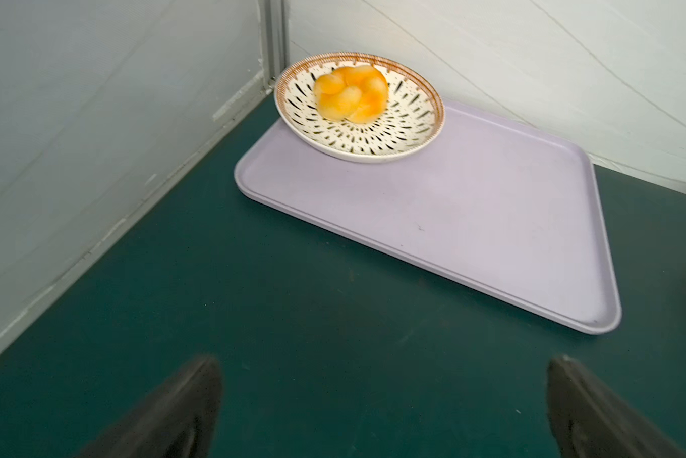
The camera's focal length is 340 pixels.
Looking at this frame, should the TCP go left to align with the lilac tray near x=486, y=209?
No
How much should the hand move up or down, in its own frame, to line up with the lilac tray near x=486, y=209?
Down by 100 mm
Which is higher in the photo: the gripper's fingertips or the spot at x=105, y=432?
The gripper's fingertips
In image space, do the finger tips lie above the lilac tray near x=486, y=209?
No
